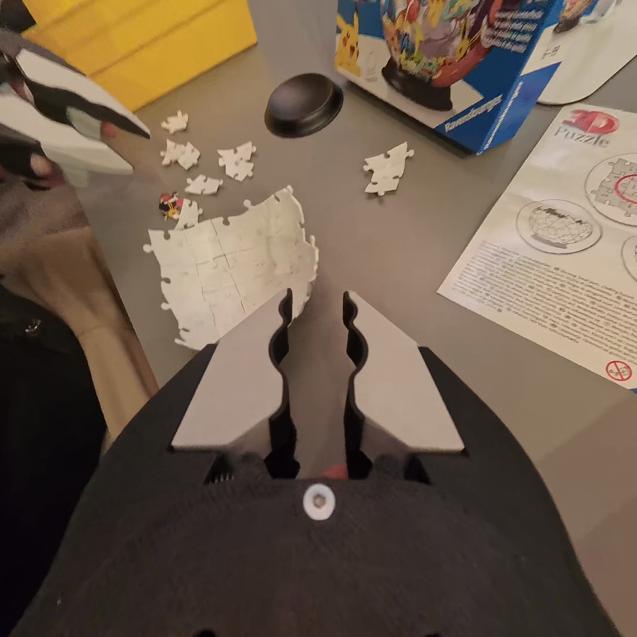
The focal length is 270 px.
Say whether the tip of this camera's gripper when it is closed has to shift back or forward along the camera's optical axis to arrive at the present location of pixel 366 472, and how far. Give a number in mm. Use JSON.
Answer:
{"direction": "forward", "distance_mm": 20}

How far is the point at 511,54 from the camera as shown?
0.555 ft

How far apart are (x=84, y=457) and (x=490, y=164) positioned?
16.22 inches

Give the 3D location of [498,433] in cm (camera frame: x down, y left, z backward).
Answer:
(2.9, -4.5, -6.6)

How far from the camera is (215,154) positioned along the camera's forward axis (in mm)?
309

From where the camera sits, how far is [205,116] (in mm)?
337

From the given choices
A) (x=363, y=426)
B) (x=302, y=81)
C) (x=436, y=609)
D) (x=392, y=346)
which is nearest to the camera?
(x=436, y=609)

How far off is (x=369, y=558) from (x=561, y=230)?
24.4 centimetres

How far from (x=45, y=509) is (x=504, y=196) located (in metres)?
0.408

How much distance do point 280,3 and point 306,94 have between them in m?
0.239

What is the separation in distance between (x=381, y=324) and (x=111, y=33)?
464mm

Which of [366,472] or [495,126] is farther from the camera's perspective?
[495,126]

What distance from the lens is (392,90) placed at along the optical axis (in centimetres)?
24.7

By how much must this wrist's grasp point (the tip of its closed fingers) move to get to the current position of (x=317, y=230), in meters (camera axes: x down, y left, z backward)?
(-0.065, 0.002, -0.090)

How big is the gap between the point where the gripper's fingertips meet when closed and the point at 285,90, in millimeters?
282

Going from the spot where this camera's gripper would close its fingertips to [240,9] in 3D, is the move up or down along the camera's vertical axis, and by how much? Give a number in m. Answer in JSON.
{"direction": "up", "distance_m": 0.367}

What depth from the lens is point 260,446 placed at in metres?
0.069

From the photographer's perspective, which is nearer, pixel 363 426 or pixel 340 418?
pixel 363 426

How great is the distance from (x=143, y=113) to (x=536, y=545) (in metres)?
0.536

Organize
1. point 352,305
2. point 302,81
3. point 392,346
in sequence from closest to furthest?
1. point 392,346
2. point 352,305
3. point 302,81

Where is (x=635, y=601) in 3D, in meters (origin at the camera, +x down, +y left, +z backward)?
(0.136, -0.153, -0.129)

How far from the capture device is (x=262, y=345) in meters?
0.093

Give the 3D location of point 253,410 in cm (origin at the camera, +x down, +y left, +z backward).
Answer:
(2.4, 1.7, -7.1)

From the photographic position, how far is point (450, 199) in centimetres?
22.2

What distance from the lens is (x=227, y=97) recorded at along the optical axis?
34.0 cm

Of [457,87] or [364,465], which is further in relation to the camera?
[457,87]

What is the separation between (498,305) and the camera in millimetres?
187
